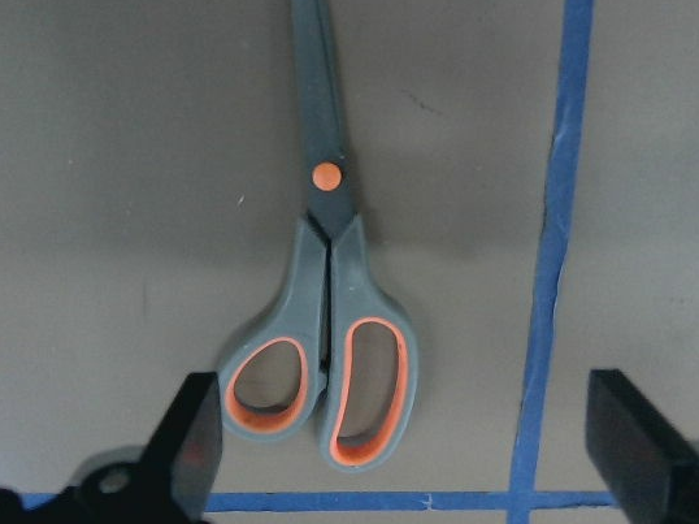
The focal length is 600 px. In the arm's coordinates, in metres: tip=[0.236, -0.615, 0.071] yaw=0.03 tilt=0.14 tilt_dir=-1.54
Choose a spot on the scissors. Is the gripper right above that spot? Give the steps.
Scissors: pixel (330, 297)
Spot straight below the gripper: (386, 327)
Error right in the picture ≈ -0.021 m
Error up in the picture ≈ 0.011 m
Picture right, in the arm's axes = (cos(yaw), sin(yaw)) = (cos(0.03), sin(0.03)) = (1.000, 0.030)
Picture up, in the arm's axes = (-sin(yaw), cos(yaw)) = (-0.030, 1.000)
Move = error right * picture right + error up * picture up = -0.021 * (1.000, 0.030) + 0.011 * (-0.030, 1.000) = (-0.021, 0.010) m
Goal = tip + move = (0.236, -0.615) + (-0.021, 0.010) = (0.215, -0.605) m
Length of the move = sqrt((-0.021)^2 + 0.010^2) = 0.023 m
Lined up (within 0.02 m)? 0.023 >= 0.02, so no
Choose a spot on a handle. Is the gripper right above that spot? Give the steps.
Handle: pixel (292, 323)
Spot straight below the gripper: (386, 327)
Error right in the picture ≈ -0.034 m
Error up in the picture ≈ 0.002 m
Picture right, in the arm's axes = (cos(yaw), sin(yaw)) = (cos(0.03), sin(0.03)) = (1.000, 0.030)
Picture up, in the arm's axes = (-sin(yaw), cos(yaw)) = (-0.030, 1.000)
Move = error right * picture right + error up * picture up = -0.034 * (1.000, 0.030) + 0.002 * (-0.030, 1.000) = (-0.034, 0.001) m
Goal = tip + move = (0.236, -0.615) + (-0.034, 0.001) = (0.202, -0.614) m
Length of the move = sqrt((-0.034)^2 + 0.001^2) = 0.034 m
Lined up (within 0.02 m)? 0.034 >= 0.02, so no
